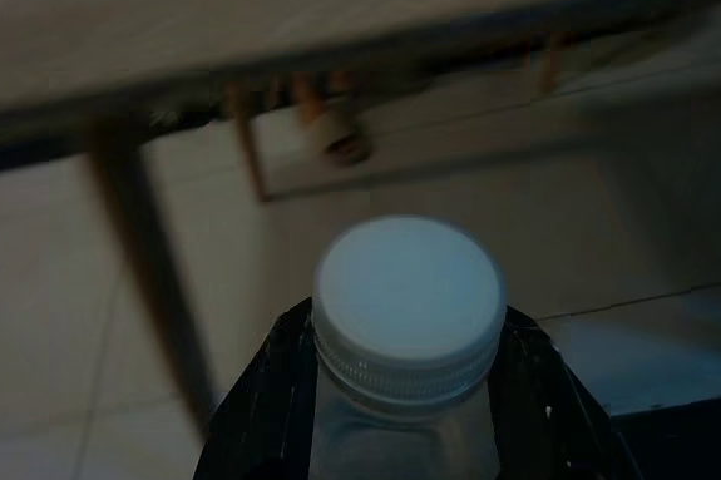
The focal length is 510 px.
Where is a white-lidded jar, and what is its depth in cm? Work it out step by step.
Location: (410, 293)
Edges: (319, 363), (489, 367)
Span in pixels = √((489 − 319)² + (367 − 363)²) = 170 px
Real span ≈ 2.6 cm
Distance = focal length × real span / span in pixels = 510 × 2.6 / 170 = 7.8 cm
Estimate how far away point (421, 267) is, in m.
0.08
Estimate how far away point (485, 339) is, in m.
0.08
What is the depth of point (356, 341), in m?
0.07
